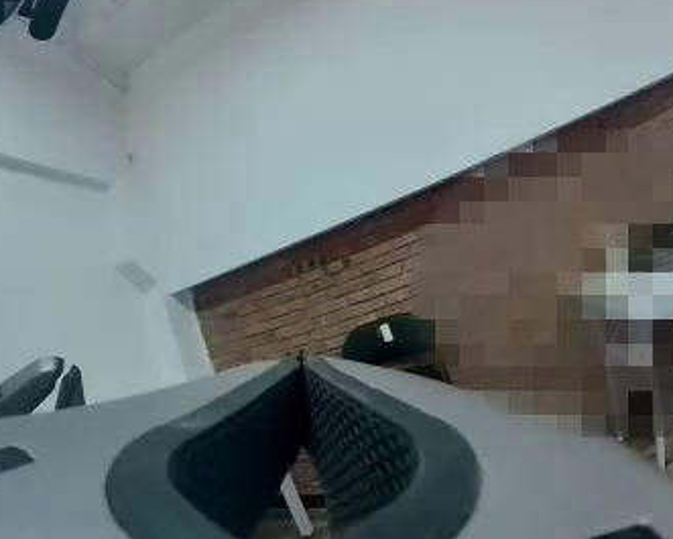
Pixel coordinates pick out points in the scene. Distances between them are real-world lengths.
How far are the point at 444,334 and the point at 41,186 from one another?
2011 mm

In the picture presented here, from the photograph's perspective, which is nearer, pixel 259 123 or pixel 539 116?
pixel 539 116

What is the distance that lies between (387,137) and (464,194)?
42.9 cm

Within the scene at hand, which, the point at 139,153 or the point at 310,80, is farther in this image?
the point at 139,153

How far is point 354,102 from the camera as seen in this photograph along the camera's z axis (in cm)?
125.8

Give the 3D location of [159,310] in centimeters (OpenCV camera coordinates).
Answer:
(-94.7, 25.2, 151.9)

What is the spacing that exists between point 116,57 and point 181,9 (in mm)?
614

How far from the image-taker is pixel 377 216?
55.44 inches

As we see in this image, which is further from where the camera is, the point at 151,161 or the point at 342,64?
the point at 151,161

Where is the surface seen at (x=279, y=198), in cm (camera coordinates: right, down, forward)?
(-26.4, -32.8, 137.6)

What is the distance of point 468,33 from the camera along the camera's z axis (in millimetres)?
1100

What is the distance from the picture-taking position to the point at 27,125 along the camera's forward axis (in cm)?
95.8

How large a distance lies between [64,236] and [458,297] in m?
1.85

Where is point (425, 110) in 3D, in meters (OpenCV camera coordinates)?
(0.402, -0.665, 1.184)

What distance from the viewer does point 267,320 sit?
1.58 meters

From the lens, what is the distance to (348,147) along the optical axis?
1.28 metres

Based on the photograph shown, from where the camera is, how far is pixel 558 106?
103.8 centimetres

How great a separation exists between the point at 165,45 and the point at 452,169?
2040 millimetres

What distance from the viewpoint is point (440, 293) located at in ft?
4.44

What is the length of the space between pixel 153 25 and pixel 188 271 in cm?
163.6

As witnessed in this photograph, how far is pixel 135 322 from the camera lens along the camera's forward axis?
4.618 feet
